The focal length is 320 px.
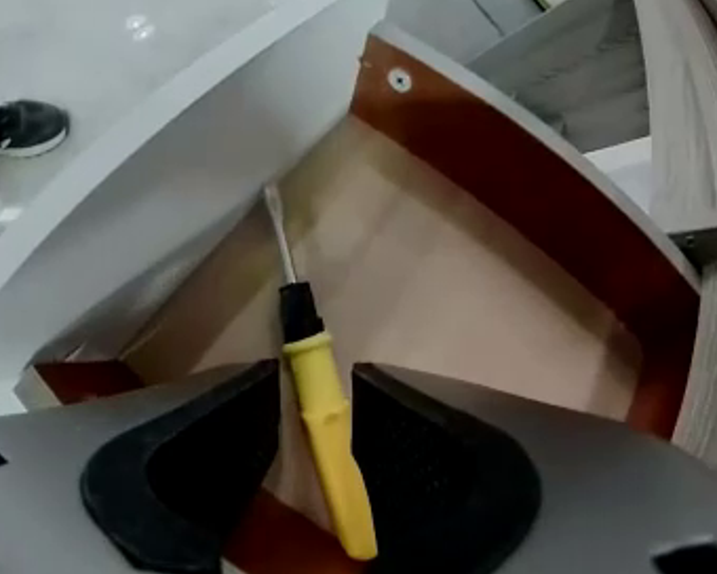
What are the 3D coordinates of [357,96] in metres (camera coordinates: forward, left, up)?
(0.140, -0.002, 0.094)

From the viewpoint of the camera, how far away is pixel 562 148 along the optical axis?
111 millimetres

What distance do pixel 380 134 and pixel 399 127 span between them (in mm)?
15

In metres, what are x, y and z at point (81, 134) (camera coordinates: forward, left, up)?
(0.423, 0.533, 0.266)

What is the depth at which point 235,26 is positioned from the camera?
1.724 feet

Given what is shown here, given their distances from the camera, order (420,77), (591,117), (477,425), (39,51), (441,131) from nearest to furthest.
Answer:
(477,425) < (420,77) < (441,131) < (39,51) < (591,117)

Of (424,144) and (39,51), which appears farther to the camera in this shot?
(39,51)

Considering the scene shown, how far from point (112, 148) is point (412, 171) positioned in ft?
0.451

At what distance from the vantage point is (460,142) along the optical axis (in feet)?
0.440

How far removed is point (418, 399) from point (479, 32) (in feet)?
2.944

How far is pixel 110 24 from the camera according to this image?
392 mm

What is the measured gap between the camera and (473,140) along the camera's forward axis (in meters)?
0.129

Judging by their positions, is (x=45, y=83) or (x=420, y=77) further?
(x=45, y=83)

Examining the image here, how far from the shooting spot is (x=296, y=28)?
0.229ft

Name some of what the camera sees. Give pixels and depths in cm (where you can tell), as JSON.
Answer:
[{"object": "grey desk", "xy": [709, 127]}, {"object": "open wooden drawer", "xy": [521, 199], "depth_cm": 14.4}, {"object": "screwdriver", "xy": [323, 433]}]

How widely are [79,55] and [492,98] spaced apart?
770mm

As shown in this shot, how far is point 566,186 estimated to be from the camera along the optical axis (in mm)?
122

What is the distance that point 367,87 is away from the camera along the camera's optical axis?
0.432ft
